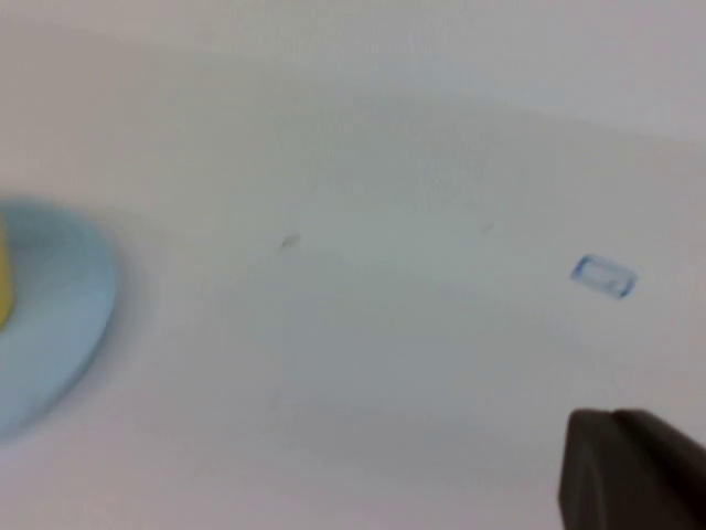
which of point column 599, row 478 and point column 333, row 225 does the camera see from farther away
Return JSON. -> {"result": "point column 333, row 225"}
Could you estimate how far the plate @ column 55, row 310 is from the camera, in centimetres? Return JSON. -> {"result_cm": 41.6}
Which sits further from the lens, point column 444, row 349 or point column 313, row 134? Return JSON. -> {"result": "point column 313, row 134"}
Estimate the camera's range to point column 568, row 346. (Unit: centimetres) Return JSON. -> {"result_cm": 42.2}
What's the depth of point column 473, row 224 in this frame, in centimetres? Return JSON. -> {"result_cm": 48.5}
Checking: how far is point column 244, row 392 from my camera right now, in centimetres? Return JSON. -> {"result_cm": 39.1}
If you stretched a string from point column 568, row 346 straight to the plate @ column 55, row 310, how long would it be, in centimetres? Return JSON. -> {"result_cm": 32.1}
